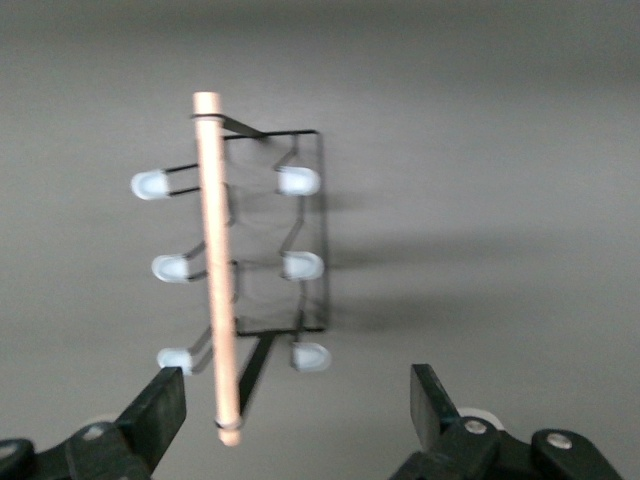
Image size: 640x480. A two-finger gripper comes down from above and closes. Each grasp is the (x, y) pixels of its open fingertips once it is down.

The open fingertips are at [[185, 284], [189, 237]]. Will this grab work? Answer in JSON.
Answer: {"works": true}

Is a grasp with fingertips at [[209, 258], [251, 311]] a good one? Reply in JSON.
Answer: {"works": false, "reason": "finger_hits_object"}

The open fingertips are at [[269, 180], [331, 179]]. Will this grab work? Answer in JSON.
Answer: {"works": true}

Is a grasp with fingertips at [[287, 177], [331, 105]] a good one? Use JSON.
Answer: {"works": false, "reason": "finger_hits_object"}

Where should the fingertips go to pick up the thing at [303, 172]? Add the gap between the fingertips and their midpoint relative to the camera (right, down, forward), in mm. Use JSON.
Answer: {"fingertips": [[300, 155], [300, 206]], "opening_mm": 40, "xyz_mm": [-18, -50, 310]}

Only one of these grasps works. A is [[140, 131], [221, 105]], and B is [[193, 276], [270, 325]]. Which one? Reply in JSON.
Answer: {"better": "B", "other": "finger_hits_object"}

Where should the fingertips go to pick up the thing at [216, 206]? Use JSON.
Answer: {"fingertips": [[208, 310], [256, 306]]}

